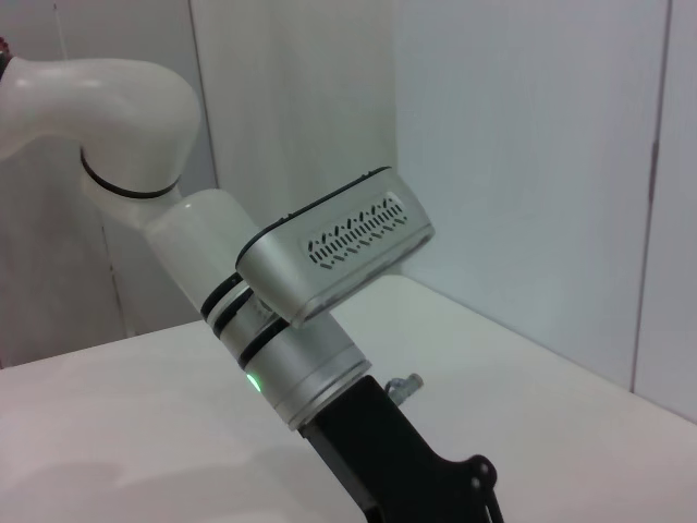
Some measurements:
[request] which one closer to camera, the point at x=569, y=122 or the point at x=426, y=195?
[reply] The point at x=569, y=122
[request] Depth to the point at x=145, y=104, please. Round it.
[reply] 39 cm
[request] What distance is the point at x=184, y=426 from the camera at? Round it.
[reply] 58 cm
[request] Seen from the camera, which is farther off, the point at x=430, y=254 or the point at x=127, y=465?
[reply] The point at x=430, y=254
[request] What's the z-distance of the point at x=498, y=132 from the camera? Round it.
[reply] 68 cm
